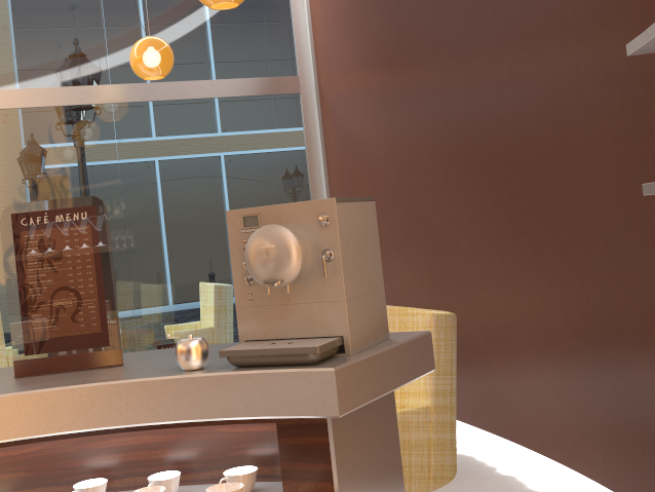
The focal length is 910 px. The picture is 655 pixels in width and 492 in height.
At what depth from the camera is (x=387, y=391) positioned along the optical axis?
6.62 ft

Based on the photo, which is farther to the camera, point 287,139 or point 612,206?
point 287,139

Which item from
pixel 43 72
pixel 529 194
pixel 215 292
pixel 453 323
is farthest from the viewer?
pixel 215 292

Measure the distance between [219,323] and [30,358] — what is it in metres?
4.99

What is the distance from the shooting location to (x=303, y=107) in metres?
7.42

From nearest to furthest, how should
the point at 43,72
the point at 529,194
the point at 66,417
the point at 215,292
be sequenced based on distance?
1. the point at 66,417
2. the point at 529,194
3. the point at 43,72
4. the point at 215,292

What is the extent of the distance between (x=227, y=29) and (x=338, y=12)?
37.2 inches

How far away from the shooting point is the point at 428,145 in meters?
5.74

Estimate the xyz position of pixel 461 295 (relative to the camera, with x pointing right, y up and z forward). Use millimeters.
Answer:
(801, -294, 5540)

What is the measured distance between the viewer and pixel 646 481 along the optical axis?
378 centimetres

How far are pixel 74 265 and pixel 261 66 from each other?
17.6ft

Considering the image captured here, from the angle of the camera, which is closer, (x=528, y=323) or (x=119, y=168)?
(x=528, y=323)

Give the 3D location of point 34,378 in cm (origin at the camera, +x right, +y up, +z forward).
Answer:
(-68, -31, 210)

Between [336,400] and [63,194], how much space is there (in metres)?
5.32

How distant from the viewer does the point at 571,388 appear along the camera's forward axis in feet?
14.5

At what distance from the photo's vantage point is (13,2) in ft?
21.6

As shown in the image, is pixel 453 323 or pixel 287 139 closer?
pixel 453 323

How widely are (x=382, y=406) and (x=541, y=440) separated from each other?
286 centimetres

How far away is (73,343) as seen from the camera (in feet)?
7.12

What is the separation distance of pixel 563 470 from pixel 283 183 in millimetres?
3411

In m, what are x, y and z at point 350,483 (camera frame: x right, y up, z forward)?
(0.05, -0.50, 1.96)

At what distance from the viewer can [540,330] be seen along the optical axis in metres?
4.66

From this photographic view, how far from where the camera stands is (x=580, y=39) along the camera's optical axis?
12.8 feet
